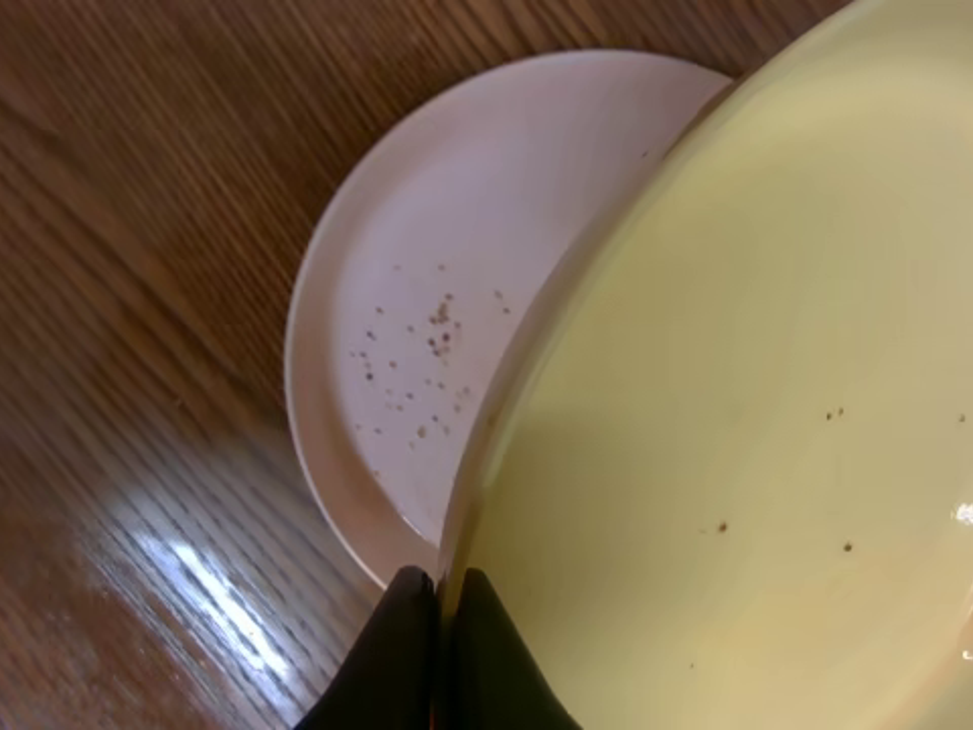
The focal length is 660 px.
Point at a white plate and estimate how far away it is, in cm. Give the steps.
Pixel: (420, 347)
Edge pixels: (316, 502), (582, 52)
Span in pixels = sqrt((582 - 316)^2 + (502 - 52)^2) = 523 px
True span ≈ 16.7 cm
Distance from the camera = focal length * true span / span in pixels = 660 * 16.7 / 523 = 21.1 cm
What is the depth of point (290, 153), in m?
0.221
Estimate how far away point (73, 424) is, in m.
0.233
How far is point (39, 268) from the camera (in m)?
0.228
